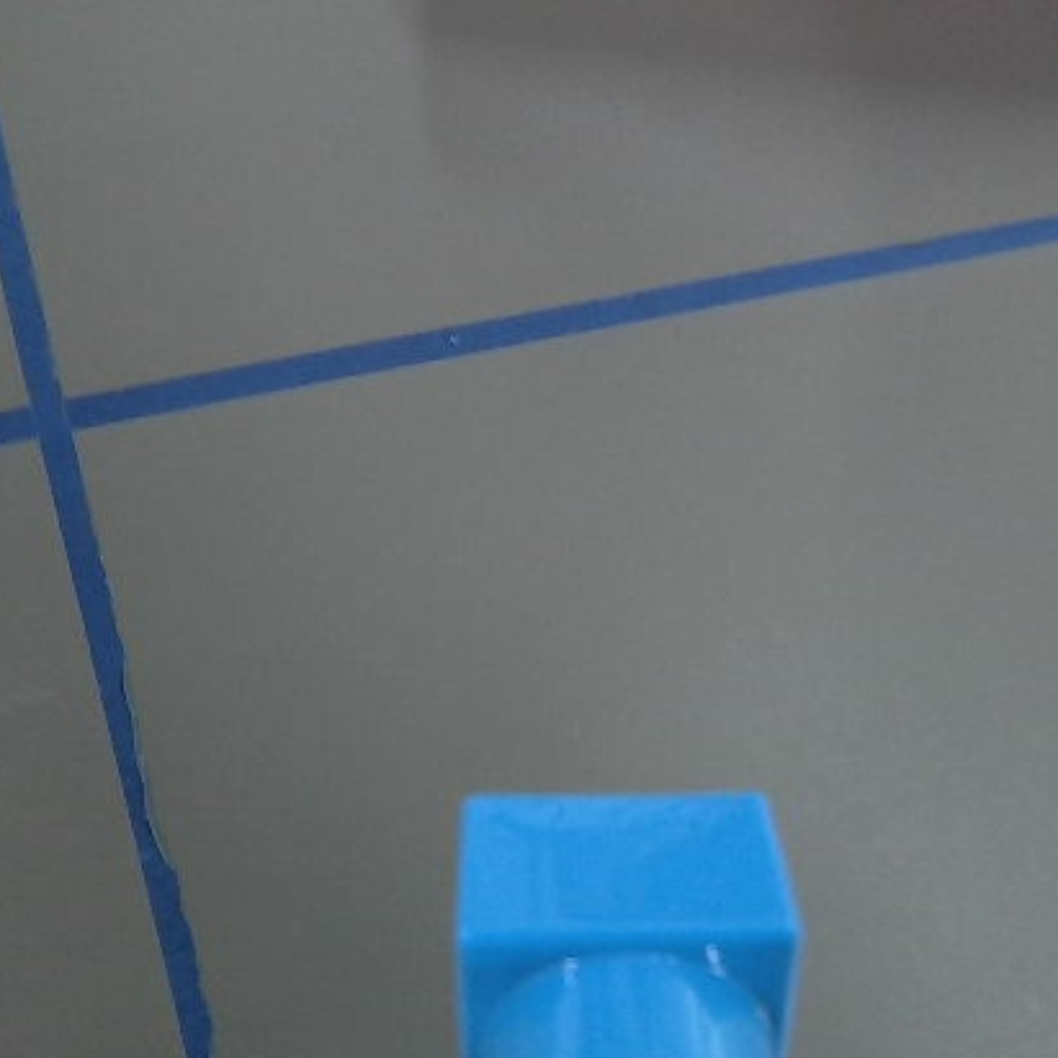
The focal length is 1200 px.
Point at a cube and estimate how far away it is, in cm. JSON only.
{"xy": [626, 922], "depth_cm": 12.5}
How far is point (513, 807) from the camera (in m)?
0.141
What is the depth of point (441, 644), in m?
0.393
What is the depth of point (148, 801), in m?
0.370
